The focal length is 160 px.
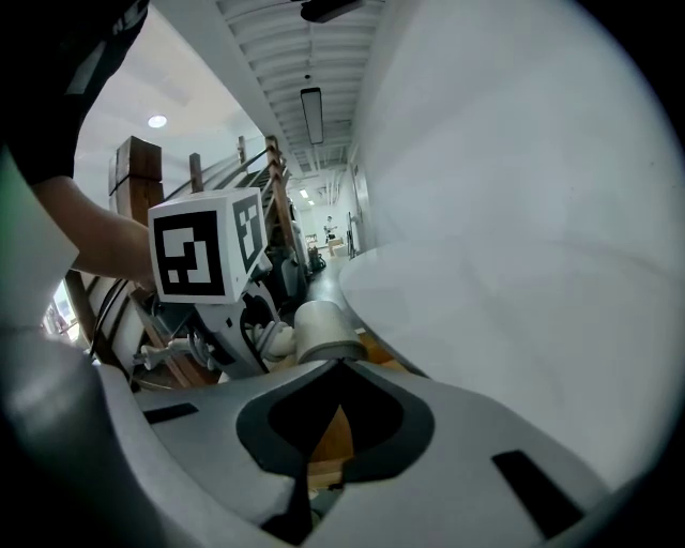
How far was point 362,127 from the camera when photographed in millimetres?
1771

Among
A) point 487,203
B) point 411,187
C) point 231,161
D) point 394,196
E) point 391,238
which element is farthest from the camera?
point 231,161

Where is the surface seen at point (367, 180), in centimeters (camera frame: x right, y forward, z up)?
(37.1, 221.7, 146.8)

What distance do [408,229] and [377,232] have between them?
3.510 feet

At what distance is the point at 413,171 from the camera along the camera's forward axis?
3.323 feet

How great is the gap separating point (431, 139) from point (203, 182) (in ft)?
11.687

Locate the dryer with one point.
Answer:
[324,326]

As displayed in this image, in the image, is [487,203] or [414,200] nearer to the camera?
[487,203]

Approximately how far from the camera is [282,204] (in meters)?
2.276

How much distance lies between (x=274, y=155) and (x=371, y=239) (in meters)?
2.092

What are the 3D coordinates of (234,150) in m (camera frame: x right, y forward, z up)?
(-2.955, 3.240, 3.469)

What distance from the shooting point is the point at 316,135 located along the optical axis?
2009 millimetres

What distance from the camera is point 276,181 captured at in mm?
2122

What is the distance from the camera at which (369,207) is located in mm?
2474

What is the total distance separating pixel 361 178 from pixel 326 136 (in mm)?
1032

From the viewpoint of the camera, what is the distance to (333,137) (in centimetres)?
238.0

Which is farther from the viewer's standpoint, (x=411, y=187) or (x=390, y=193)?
(x=390, y=193)

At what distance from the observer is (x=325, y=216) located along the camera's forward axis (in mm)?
4680
